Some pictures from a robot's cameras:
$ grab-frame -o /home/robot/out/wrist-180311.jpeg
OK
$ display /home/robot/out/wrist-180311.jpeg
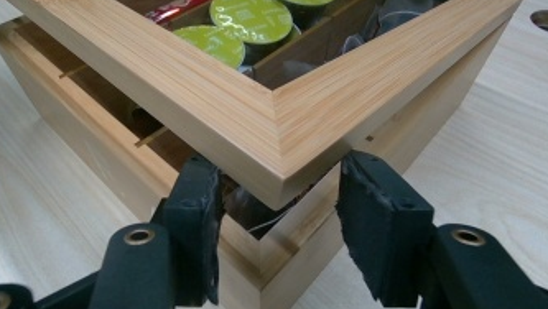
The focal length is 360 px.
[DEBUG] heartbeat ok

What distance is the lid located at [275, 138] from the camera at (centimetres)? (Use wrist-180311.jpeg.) ~8.4 cm
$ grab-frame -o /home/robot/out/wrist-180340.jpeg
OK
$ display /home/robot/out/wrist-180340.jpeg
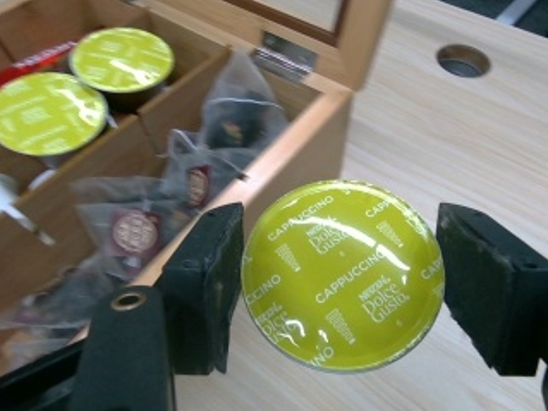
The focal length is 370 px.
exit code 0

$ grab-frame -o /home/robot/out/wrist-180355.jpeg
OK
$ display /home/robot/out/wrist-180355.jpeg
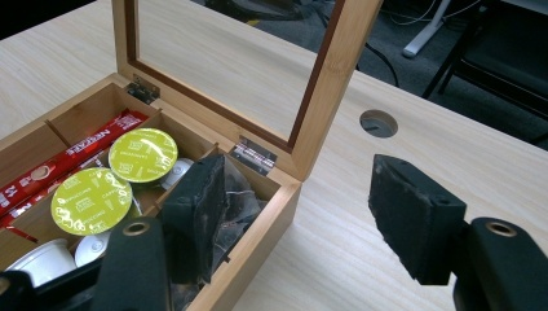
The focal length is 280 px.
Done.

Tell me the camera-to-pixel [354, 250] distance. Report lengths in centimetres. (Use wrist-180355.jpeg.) ~26.8 cm
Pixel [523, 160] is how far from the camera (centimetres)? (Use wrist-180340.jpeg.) ~26.0 cm
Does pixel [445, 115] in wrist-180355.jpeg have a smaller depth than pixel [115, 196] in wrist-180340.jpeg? No
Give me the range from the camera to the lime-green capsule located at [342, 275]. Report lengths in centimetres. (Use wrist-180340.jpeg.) ~8.6 cm
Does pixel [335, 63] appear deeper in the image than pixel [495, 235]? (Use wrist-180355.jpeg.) Yes
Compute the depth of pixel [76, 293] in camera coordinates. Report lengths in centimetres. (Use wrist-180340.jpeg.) ~18.2 cm
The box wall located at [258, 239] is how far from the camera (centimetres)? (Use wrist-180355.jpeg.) ~19.5 cm
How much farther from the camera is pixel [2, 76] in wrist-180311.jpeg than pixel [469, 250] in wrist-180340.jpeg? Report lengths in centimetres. 21.2 cm
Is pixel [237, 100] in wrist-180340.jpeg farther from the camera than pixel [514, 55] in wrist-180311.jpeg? No
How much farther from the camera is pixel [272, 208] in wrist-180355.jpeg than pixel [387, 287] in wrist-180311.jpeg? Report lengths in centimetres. 13.4 cm
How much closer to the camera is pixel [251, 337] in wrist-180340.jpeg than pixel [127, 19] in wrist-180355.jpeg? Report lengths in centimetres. 5.2 cm
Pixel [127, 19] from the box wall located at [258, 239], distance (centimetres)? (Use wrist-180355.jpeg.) ~22.9 cm
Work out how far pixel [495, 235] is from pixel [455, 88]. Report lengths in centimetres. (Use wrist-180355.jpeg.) ~163.4 cm
